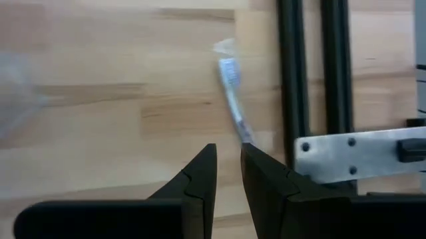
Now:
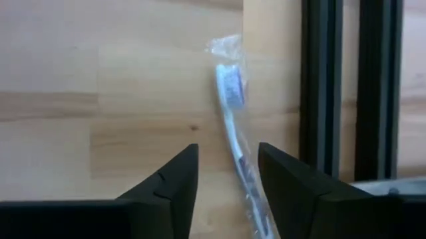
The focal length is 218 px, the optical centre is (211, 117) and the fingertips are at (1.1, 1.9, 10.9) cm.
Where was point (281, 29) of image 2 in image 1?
[262, 33]
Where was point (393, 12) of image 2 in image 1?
[341, 15]
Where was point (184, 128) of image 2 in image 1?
[200, 103]
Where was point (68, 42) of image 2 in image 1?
[119, 50]
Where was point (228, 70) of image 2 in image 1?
[227, 62]
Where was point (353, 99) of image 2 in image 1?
[320, 78]
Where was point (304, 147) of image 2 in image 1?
[285, 112]
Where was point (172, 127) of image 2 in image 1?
[193, 103]
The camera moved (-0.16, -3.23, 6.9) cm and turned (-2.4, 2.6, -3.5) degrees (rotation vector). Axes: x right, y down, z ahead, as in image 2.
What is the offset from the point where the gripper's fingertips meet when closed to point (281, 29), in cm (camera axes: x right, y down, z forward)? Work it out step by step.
Same point in image 1: (262, 33)
Lens distortion: small
With the camera's turn undone = (262, 33) rotated by (2.4, -2.6, 3.5) degrees = (258, 26)
Shift in x = 258 − 281 = -23 px
Pixels from centre = 258 − 211 = 47 px
Depth = (focal length × move right − pixels from centre × move ahead) ÷ shift = (218 × (-0.16) − 47 × 6.9) ÷ (-23) = (-34.88 − 324.3) ÷ (-23) = -359.18 ÷ (-23) = 15.6 cm
Right of the camera = (x − centre x) × depth ÷ focal length = (281 − 211) × 15.6 ÷ 218 = 5.0 cm
Down from the camera = (y − centre y) × depth ÷ focal length = (29 − 117) × 15.6 ÷ 218 = -6.3 cm
Offset = (right, down, depth) − fingertips = (5.0, -6.3, 15.6) − (1.1, 1.9, 10.9) = (3.9, -8.2, 4.7) cm
Between the fingers? no
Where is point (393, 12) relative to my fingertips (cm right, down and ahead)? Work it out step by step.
Same point in image 1: (341, 15)
Lens distortion: small
With the camera's turn undone = (341, 15) rotated by (2.4, -2.6, 3.5) degrees = (336, 14)
Shift in x = 336 − 393 = -57 px
Pixels from centre = 336 − 211 = 125 px
Depth = (focal length × move right − pixels from centre × move ahead) ÷ shift = (218 × (-0.16) − 125 × 6.9) ÷ (-57) = (-34.88 − 862.5) ÷ (-57) = -897.38 ÷ (-57) = 15.7 cm
Right of the camera ≈ 13.3 cm
Down from the camera ≈ -7.7 cm
Offset = (right, down, depth) − fingertips = (13.3, -7.7, 15.7) − (1.1, 1.9, 10.9) = (12.2, -9.6, 4.8) cm
Between the fingers? no
